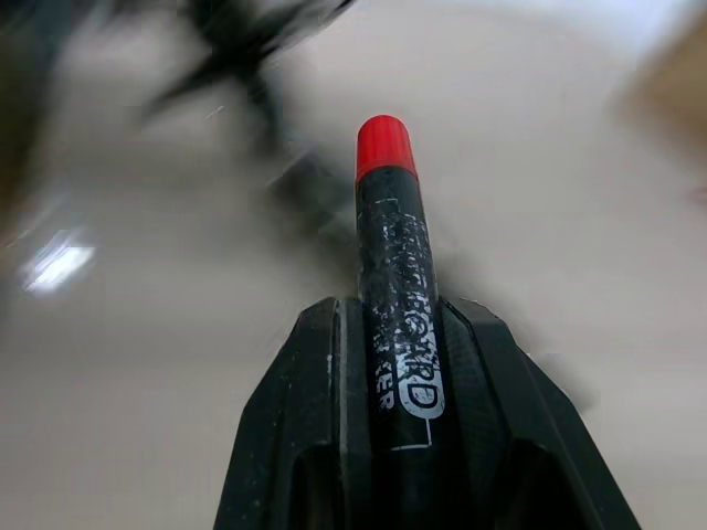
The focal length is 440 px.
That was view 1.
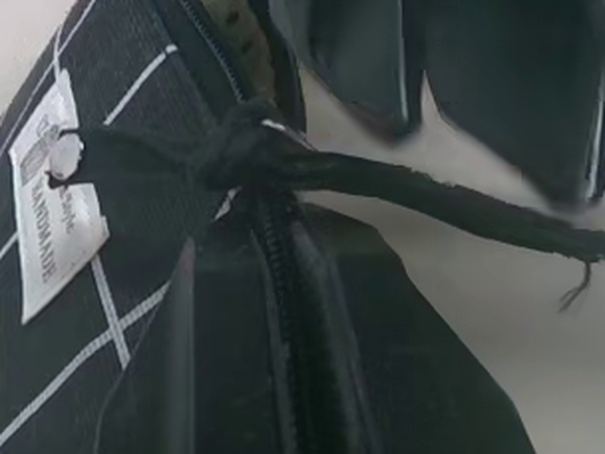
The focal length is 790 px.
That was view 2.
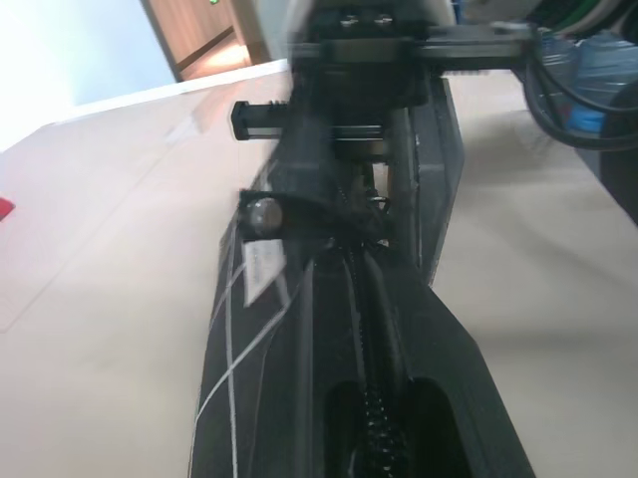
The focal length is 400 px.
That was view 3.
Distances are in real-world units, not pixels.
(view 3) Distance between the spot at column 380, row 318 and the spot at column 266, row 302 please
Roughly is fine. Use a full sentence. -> Going straight from the spot at column 380, row 318 to the spot at column 266, row 302 covers 3 cm.
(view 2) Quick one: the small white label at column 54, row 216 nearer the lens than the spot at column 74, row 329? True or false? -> false
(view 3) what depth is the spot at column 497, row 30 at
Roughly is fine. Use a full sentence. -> Seen from the camera, the spot at column 497, row 30 lies at a depth of 12 cm.
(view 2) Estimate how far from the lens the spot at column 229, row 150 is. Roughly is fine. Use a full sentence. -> The spot at column 229, row 150 sits 10 cm from the camera.
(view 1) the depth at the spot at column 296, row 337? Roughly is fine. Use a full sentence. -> Measured from the camera, the spot at column 296, row 337 is 7 cm away.
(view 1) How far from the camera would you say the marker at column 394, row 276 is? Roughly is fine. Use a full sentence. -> In camera coordinates, the marker at column 394, row 276 has a depth of 9 cm.
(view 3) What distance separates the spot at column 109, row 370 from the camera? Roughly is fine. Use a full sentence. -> The spot at column 109, row 370 has a depth from the camera of 21 cm.
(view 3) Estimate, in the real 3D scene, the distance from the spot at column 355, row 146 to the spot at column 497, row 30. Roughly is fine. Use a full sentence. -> As the crow flies, the spot at column 355, row 146 to the spot at column 497, row 30 is 6 cm.
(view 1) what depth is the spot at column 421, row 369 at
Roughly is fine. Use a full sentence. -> The spot at column 421, row 369 appears at a camera distance of 7 cm.
